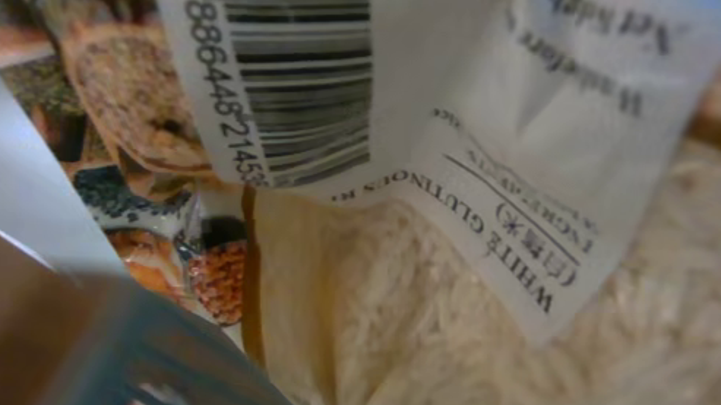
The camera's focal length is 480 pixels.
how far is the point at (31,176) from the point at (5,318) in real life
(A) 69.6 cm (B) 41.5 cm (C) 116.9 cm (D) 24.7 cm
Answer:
B
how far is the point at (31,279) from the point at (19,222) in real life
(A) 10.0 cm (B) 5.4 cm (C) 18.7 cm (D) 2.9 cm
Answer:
C
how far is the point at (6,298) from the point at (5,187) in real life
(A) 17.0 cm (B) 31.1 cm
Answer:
B
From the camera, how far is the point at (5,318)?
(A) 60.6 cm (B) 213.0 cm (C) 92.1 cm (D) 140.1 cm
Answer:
C
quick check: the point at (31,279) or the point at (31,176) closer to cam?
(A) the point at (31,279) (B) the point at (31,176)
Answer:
B
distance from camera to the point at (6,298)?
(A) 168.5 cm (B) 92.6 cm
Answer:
B
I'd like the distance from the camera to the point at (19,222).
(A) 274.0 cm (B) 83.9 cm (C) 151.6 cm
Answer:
B
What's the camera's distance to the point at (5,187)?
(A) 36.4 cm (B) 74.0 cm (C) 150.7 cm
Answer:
B
